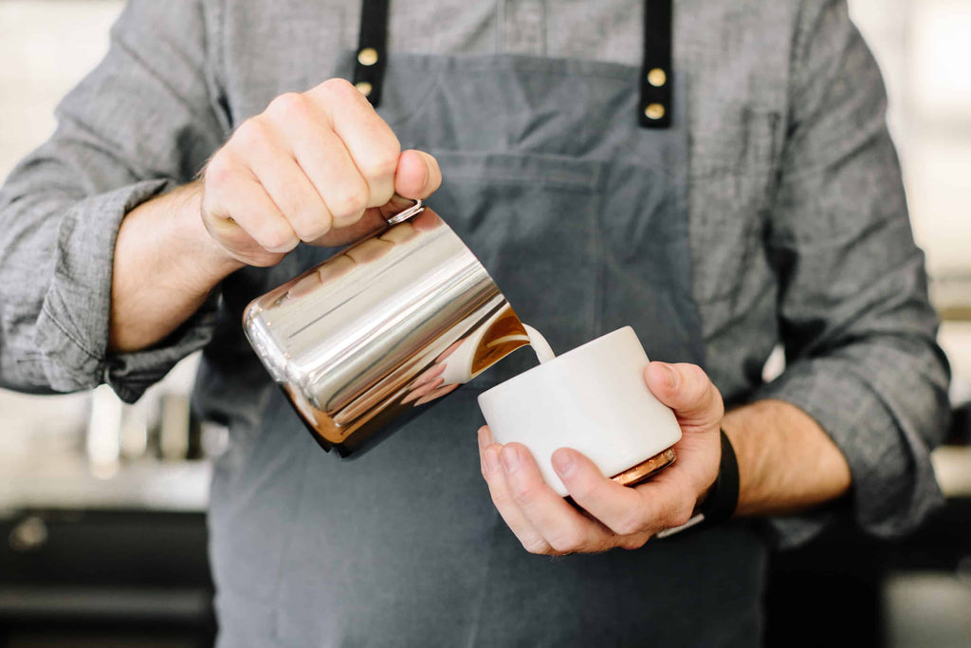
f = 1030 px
The real width of the white ceramic cup at (583, 408) is roughly 3.3 inches.
The true width of the stainless steel milk pitcher is 3.2 inches.
Of the two, the black wristband and the white ceramic cup at (583, 408), the one nearest the camera is the white ceramic cup.
